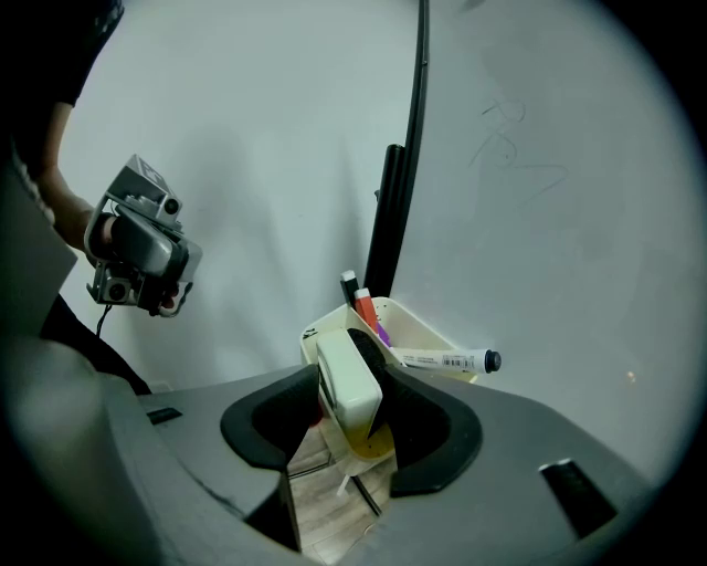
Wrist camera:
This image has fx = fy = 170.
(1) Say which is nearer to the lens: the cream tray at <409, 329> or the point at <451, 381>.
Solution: The point at <451, 381>
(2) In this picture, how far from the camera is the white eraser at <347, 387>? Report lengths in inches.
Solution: 3.2 inches
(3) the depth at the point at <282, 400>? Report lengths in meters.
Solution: 0.067 meters
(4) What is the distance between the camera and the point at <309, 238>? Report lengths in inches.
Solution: 23.4 inches
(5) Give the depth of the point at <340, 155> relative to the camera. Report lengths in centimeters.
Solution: 53.5 centimeters
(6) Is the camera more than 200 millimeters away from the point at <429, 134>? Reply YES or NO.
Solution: NO
